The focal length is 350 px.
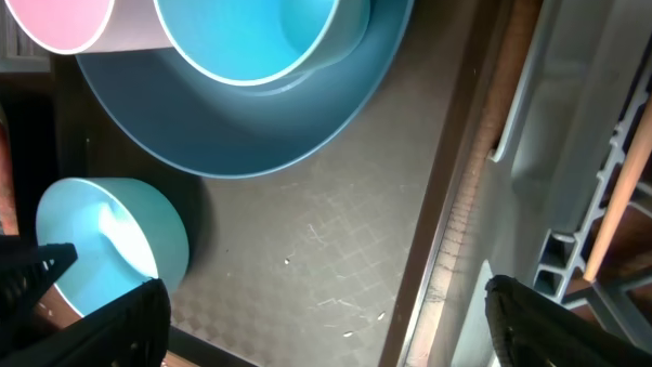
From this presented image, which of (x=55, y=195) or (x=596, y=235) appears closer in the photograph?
(x=596, y=235)

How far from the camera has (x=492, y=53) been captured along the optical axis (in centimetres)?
17.4

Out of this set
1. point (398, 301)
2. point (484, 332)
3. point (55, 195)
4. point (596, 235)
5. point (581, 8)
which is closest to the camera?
point (581, 8)

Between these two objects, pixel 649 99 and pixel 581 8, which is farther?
pixel 649 99

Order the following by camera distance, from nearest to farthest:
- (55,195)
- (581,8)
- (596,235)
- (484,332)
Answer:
(581,8), (484,332), (596,235), (55,195)

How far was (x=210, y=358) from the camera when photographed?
0.971 feet

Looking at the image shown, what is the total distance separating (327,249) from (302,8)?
0.486 feet

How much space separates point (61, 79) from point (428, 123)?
27.5cm

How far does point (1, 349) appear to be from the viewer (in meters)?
0.219

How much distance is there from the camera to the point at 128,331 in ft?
0.250

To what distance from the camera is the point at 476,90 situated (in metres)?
0.181

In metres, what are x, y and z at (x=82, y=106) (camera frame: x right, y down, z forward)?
(-0.196, -0.062, 0.277)

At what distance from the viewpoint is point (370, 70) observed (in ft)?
0.541

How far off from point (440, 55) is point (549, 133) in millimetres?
88

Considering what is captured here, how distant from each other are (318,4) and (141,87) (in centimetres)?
12.1

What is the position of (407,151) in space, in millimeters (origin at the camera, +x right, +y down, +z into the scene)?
(46, -18, 200)

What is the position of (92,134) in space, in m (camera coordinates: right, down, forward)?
(-0.191, -0.040, 0.282)

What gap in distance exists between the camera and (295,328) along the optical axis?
0.260m

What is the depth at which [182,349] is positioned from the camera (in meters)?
0.303

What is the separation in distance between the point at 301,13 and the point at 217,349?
26.7 cm

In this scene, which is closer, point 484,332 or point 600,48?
point 600,48

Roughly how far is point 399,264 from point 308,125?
103mm

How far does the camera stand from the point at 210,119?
0.224 meters
